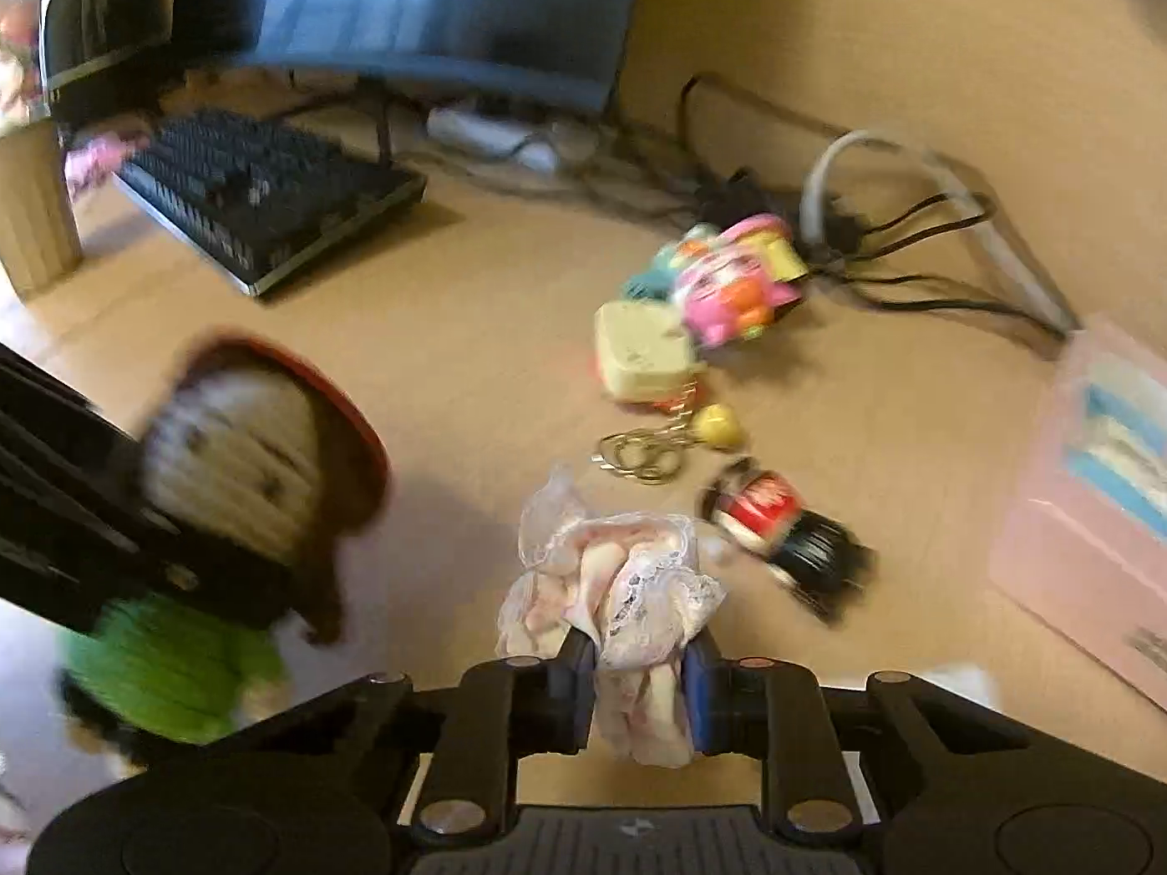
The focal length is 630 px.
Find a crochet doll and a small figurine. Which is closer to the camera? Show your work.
Crochet doll: at (258, 455), depth: about 12.3 cm
Small figurine: at (754, 504), depth: about 21.1 cm
Compare the depths: 12.3 < 21.1
Closer: crochet doll
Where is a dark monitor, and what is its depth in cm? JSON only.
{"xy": [523, 11], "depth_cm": 29.2}
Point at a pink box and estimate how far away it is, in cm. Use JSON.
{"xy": [1121, 617], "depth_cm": 19.1}
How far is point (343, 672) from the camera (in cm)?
18.2
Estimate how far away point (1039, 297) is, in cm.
33.1
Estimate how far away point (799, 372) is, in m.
0.310
